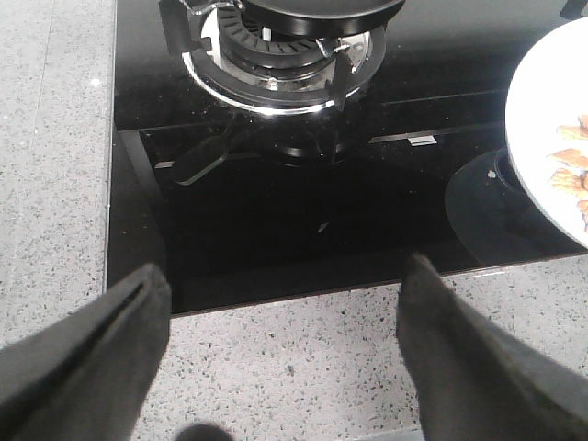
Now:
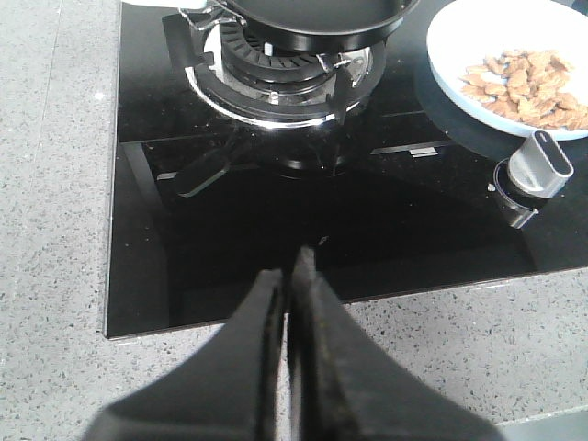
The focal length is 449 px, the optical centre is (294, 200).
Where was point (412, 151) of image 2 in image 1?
[412, 139]
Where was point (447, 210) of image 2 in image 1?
[447, 198]
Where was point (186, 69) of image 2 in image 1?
[183, 54]
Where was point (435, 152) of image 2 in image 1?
[435, 141]
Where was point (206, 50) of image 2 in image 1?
[203, 35]
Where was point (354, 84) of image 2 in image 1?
[353, 70]
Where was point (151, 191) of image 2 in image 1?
[148, 179]
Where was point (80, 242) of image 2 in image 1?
[77, 229]
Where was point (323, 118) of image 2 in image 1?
[323, 105]
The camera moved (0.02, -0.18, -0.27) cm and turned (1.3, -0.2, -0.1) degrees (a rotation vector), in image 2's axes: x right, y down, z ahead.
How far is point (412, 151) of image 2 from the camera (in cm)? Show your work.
Same point in image 1: (412, 139)
Lens distortion: small
Without the rotation = (412, 139) rotated by (-1.3, 0.2, 0.1) degrees = (413, 150)
Disparity in x = 413 - 412 = 1 px, too small to triangulate
Depth by eye ~ 37.0 cm
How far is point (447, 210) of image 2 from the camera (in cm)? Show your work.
Same point in image 1: (447, 198)
Lens distortion: small
Without the rotation = (447, 198) rotated by (-1.3, 0.2, 0.1) degrees = (449, 208)
Disparity in x = 449 - 447 = 2 px, too small to triangulate
Depth by eye ~ 33.9 cm
